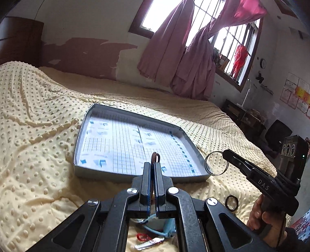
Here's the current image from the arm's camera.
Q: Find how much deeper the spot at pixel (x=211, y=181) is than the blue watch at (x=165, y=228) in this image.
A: 14.8 centimeters
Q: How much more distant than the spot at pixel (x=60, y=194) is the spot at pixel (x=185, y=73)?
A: 102.6 centimeters
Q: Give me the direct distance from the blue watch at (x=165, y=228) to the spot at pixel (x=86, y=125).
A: 30.5 centimeters
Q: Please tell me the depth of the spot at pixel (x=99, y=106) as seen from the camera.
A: 37.0 centimeters
